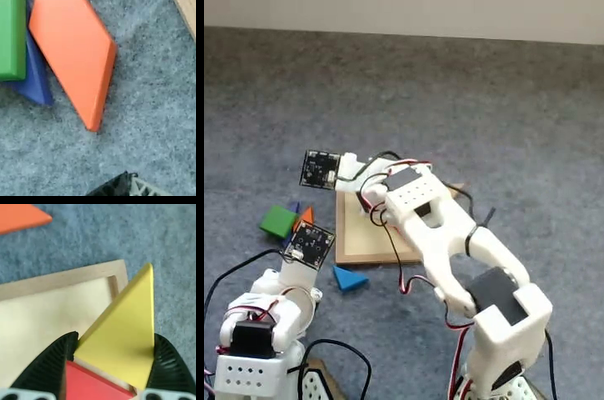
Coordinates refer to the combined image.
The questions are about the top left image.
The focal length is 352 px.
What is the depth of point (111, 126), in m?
0.133
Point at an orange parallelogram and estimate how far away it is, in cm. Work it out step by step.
Position in the image: (71, 34)
Opposite edges: (43, 55), (101, 21)
Apparent span = sqrt((101 - 43)**2 + (55 - 21)**2) = 67 px
Actual span ~ 2.5 cm
Depth = focal length * actual span / apparent span = 352 * 2.5 / 67 = 13.1 cm
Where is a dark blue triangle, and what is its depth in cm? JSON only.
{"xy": [34, 73], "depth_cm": 13.2}
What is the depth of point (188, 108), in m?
0.127
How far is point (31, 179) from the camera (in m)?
0.138
